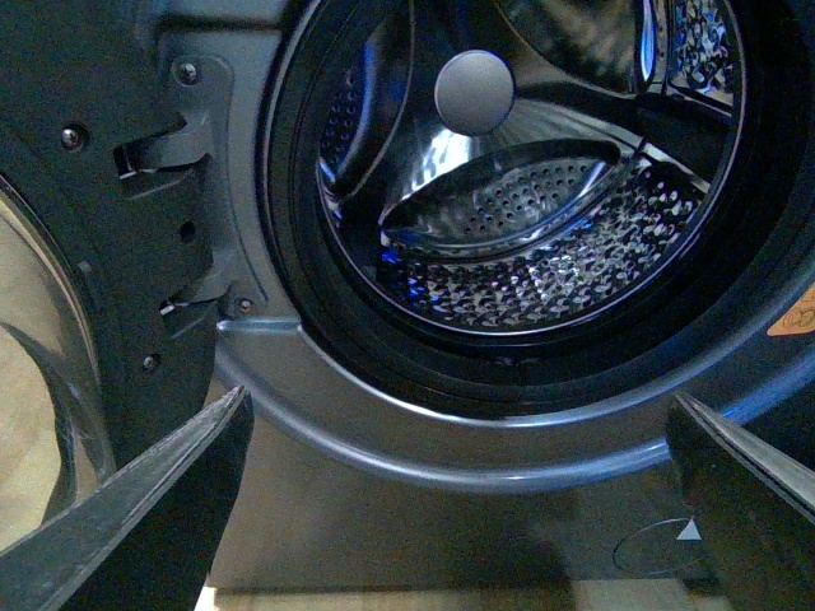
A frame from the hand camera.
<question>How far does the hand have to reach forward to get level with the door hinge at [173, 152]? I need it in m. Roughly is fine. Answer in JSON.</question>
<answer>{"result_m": 0.20}</answer>
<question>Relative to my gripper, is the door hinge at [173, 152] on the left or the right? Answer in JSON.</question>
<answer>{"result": "left"}</answer>
